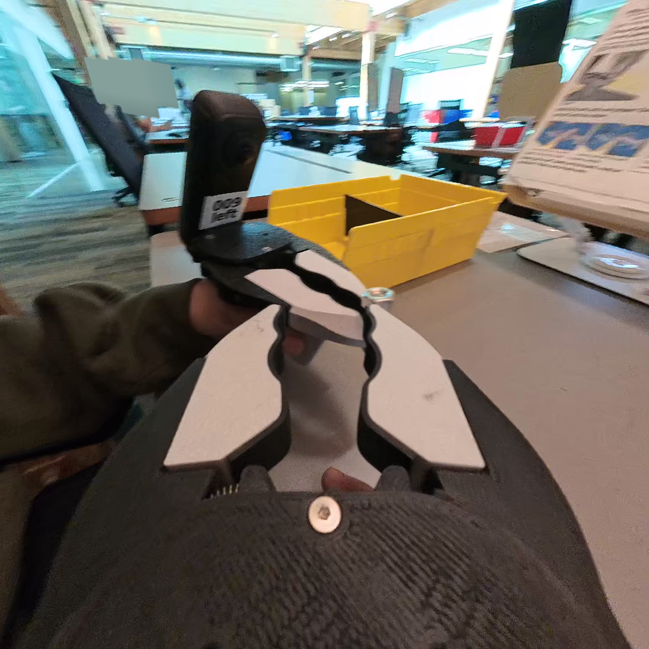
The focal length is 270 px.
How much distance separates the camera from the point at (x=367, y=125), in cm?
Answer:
roughly 328.7 cm
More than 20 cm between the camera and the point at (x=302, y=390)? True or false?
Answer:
true
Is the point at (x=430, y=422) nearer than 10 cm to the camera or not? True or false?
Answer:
true
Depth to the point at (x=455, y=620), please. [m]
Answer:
roughly 0.039 m
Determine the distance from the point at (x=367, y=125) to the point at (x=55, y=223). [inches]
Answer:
roughly 143.5 in
